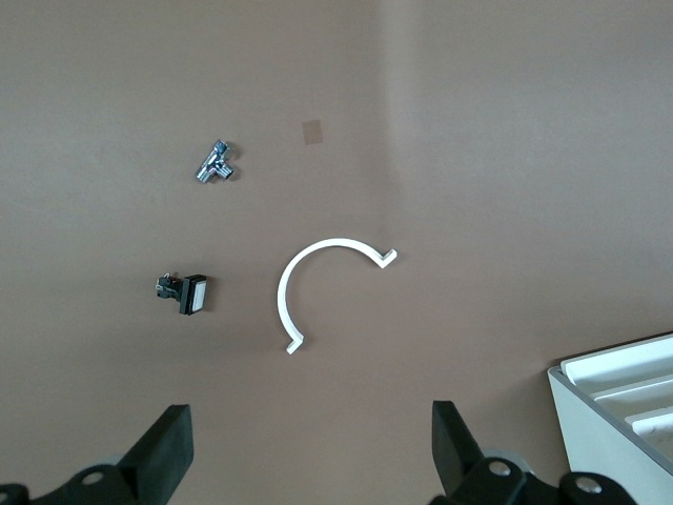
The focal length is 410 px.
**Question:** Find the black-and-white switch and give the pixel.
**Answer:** column 187, row 293

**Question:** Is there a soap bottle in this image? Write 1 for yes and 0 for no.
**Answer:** 0

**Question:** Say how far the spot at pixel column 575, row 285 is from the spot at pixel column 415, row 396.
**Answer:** ~26.8 centimeters.

